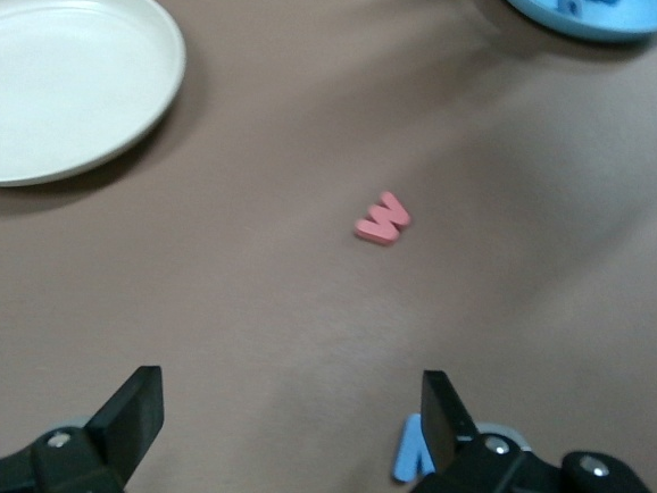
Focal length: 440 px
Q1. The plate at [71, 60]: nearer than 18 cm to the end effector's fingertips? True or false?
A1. false

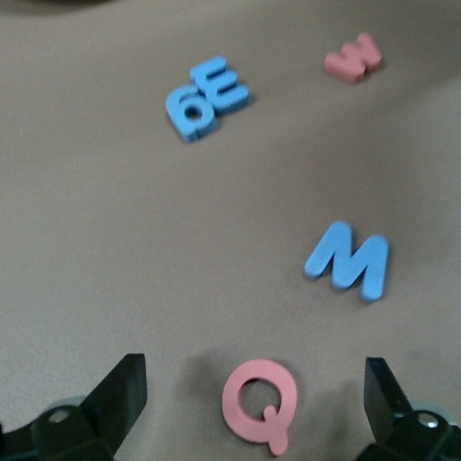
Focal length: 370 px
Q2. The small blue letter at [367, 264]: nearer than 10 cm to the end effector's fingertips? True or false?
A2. true

